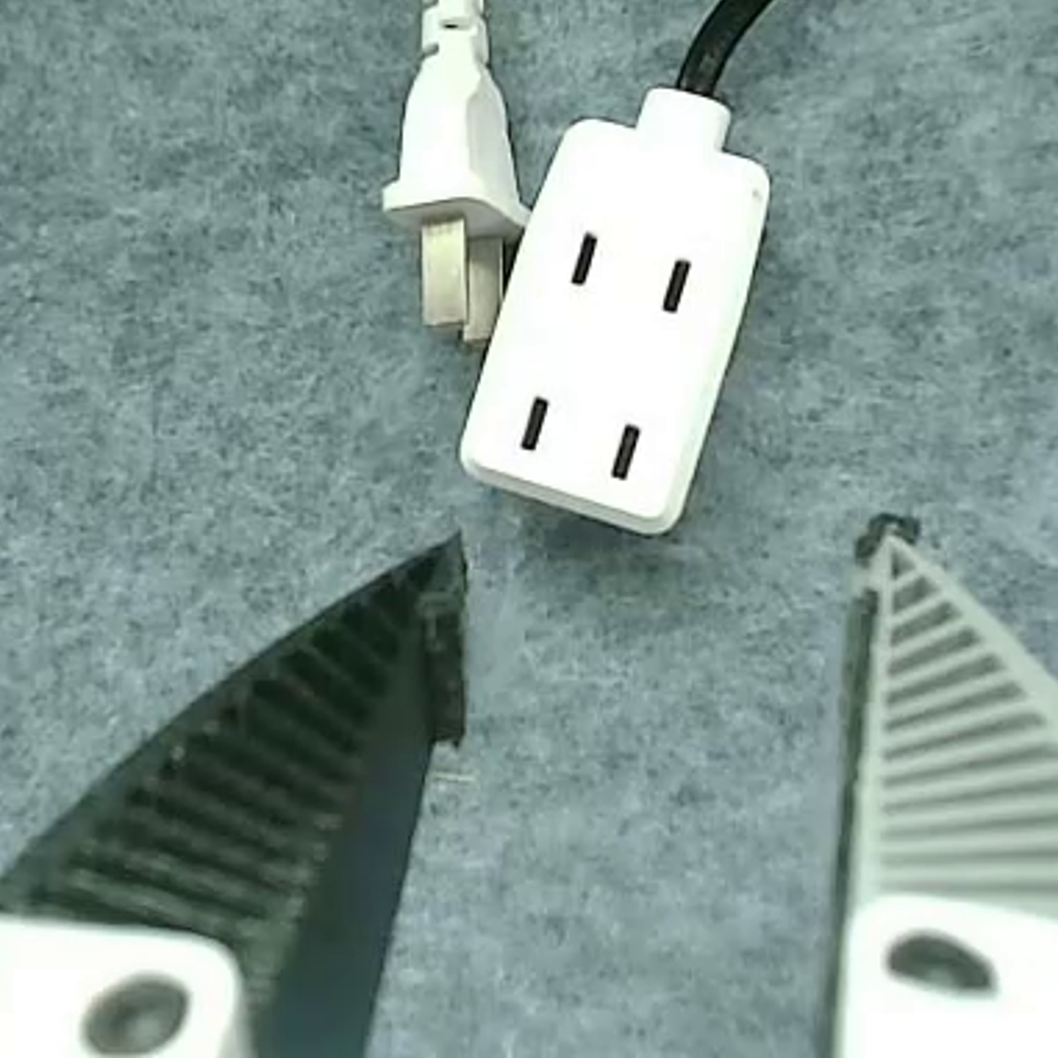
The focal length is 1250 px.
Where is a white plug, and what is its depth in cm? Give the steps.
Pixel: (628, 287)
Edge pixels: (563, 506), (687, 96)
Size in the image = √((687 − 563)² + (506 − 96)²) = 428 px
True size ≈ 5.6 cm
Depth = focal length × true size / size in the image = 1250 × 5.6 / 428 = 16.4 cm
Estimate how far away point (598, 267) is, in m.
0.157
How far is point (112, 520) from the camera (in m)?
0.192
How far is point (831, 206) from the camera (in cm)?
17.0
